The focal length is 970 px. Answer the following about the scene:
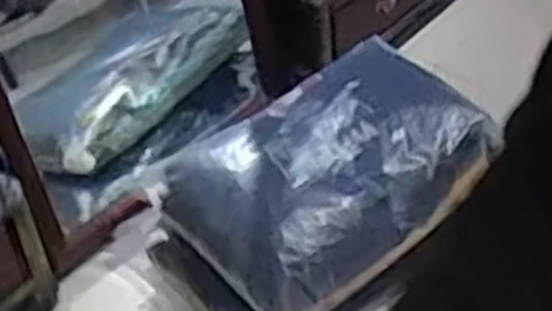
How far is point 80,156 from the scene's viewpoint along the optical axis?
1.717 m

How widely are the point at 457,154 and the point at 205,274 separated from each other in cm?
43.5

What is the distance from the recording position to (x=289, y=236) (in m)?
1.432

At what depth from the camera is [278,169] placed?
150.8 cm

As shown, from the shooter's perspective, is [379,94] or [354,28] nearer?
[379,94]

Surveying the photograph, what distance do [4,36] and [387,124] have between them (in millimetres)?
1452

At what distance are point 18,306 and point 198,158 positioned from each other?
36.3 centimetres

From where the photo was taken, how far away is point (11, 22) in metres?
2.636

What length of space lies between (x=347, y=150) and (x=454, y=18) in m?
0.713

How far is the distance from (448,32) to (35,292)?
105.3 centimetres

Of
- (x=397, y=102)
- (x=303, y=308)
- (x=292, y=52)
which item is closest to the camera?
(x=303, y=308)

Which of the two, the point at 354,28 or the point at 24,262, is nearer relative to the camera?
the point at 24,262

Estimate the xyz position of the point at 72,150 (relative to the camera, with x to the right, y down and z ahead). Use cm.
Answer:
(-35.4, -0.9, 170.7)

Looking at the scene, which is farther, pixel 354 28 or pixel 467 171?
pixel 354 28

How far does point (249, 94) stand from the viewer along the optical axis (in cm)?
196.0

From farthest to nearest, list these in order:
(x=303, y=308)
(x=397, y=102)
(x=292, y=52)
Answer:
1. (x=292, y=52)
2. (x=397, y=102)
3. (x=303, y=308)

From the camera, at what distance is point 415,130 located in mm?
1529

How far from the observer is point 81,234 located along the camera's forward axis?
1.619 meters

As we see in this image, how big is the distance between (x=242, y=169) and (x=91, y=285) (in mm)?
340

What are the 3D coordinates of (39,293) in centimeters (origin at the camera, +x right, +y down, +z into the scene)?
(-37.5, 21.9, 156.6)

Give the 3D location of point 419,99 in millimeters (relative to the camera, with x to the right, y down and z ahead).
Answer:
(232, -90, 1568)

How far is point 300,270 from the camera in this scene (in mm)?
1422

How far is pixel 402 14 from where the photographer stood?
6.338ft
